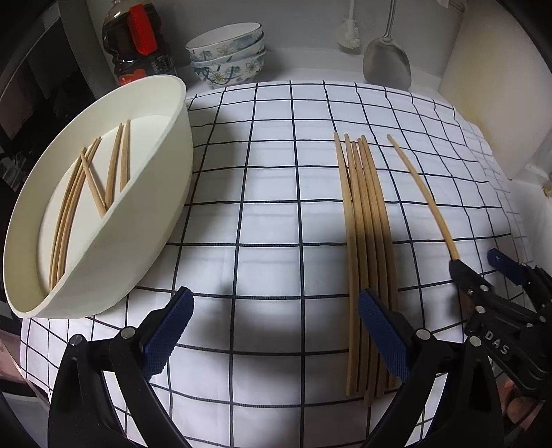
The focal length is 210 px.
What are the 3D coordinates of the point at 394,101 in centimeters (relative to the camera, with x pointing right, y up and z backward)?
(17.1, 18.7, -23.0)

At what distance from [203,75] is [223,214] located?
0.754 ft

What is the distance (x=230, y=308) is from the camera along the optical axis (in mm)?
136

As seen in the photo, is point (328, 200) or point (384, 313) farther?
point (328, 200)

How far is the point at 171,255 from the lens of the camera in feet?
0.506

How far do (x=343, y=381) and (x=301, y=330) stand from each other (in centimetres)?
4.8

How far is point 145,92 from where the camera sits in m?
0.184

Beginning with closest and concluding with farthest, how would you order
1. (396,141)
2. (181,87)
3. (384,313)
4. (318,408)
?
(384,313) < (318,408) < (181,87) < (396,141)

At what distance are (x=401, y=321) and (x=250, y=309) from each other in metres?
0.095

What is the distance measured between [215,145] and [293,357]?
20.9 centimetres

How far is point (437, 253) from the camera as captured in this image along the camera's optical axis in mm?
146

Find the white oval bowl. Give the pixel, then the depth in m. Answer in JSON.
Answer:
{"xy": [162, 193], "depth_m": 0.119}

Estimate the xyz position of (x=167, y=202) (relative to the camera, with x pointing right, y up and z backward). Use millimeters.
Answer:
(-74, 19, -130)

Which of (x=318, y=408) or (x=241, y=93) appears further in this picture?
(x=241, y=93)

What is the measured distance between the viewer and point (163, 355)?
2.68 inches

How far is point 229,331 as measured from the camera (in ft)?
0.422

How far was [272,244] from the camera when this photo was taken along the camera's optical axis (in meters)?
0.157

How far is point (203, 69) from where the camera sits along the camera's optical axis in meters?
0.221
